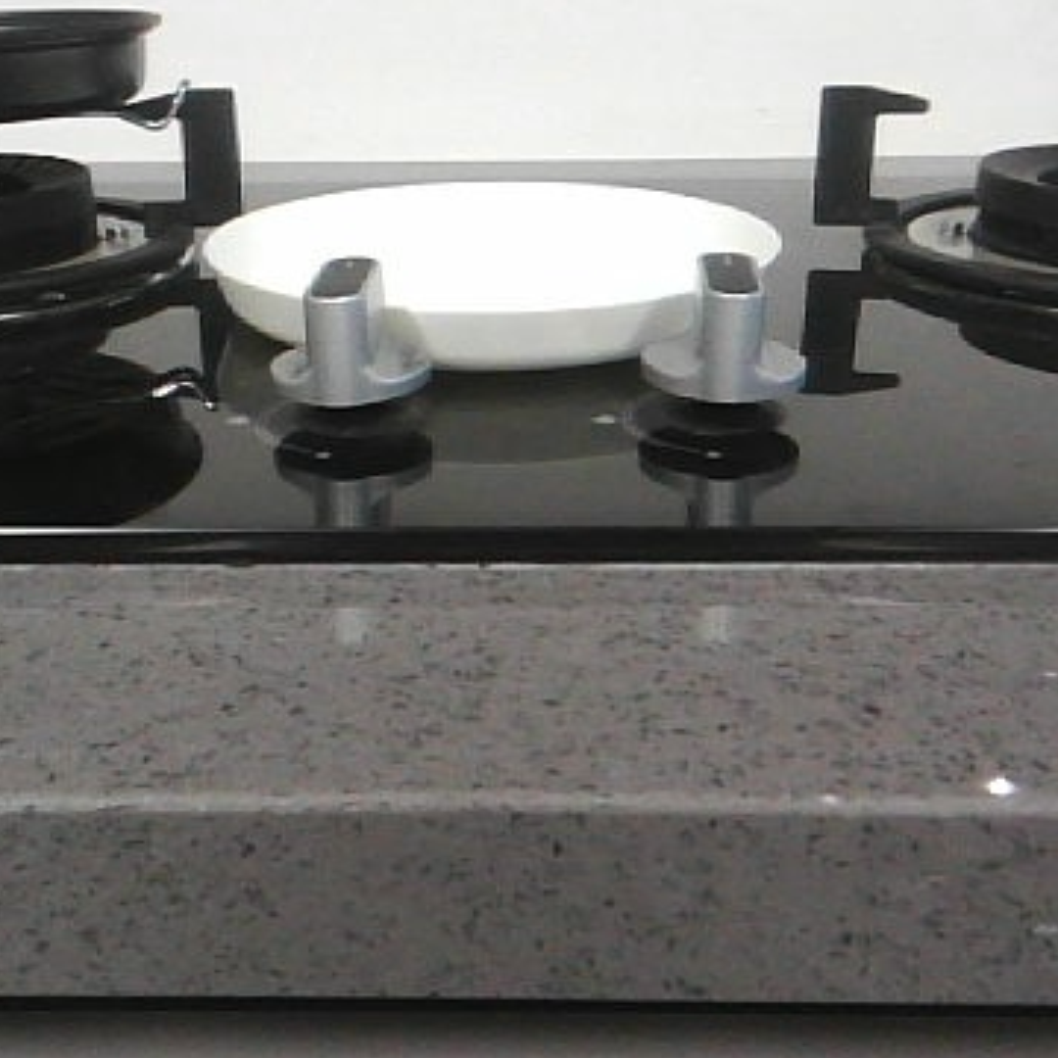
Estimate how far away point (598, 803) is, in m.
0.233
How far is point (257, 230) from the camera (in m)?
0.501
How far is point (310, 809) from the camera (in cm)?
23.4
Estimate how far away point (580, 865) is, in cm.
23.6
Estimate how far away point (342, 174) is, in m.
0.788
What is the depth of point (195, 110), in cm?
52.4
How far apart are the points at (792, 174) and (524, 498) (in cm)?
23.8
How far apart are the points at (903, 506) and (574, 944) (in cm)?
65.8
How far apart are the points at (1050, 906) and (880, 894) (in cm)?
2.8
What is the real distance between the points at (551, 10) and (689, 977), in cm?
62.4
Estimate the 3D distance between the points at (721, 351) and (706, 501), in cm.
3.8
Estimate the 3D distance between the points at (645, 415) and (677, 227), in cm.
13.8
